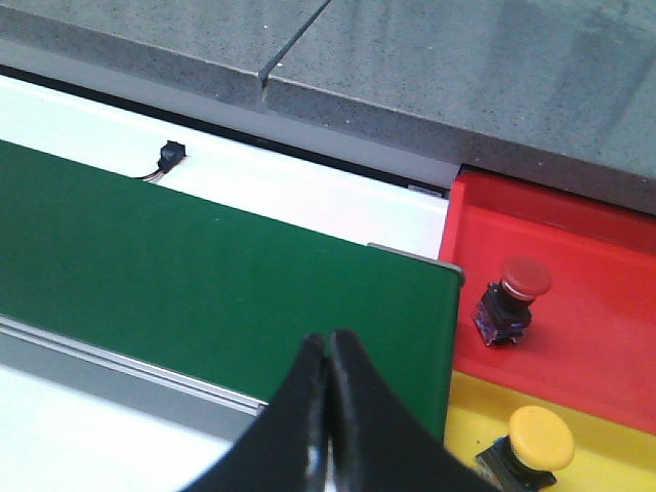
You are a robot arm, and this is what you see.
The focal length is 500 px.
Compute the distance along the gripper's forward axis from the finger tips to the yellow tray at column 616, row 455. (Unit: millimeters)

192 millimeters

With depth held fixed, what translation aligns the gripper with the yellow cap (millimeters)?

right: 122 millimeters, then down: 144 millimeters

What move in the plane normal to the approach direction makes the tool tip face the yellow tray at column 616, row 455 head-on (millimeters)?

right: 207 millimeters, then down: 208 millimeters

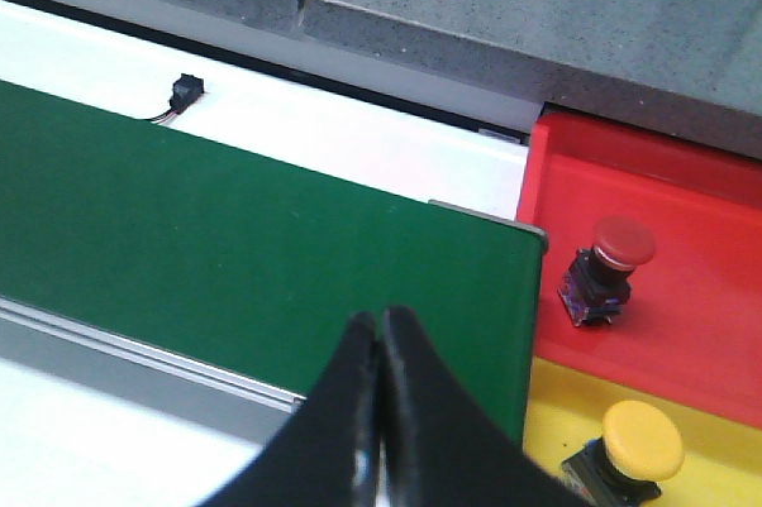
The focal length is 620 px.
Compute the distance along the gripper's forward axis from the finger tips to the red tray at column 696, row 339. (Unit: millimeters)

271 millimeters

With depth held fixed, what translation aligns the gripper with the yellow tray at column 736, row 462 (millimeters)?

right: 207 millimeters, then down: 208 millimeters

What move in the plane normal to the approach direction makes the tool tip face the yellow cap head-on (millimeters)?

right: 121 millimeters, then down: 144 millimeters

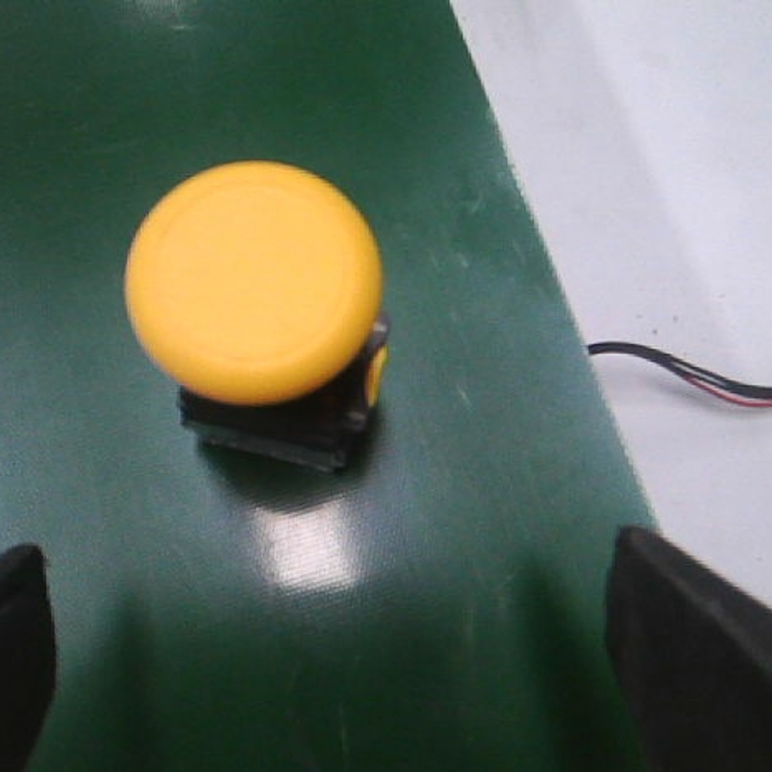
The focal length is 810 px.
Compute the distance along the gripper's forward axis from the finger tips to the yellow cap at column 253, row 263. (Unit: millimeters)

19 millimeters

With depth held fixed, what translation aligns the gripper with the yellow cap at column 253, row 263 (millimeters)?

left: 13 millimeters, then up: 45 millimeters

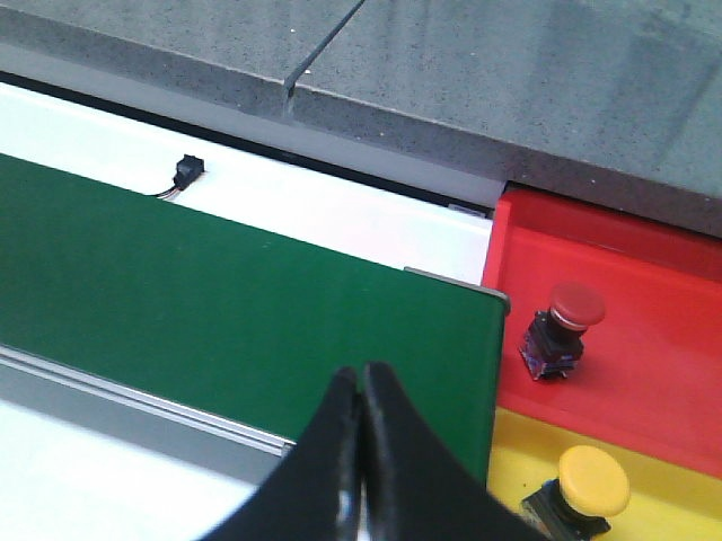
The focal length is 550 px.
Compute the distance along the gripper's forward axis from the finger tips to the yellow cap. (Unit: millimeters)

141 millimeters

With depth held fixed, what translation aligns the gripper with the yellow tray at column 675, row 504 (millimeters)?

right: 206 millimeters, then down: 212 millimeters

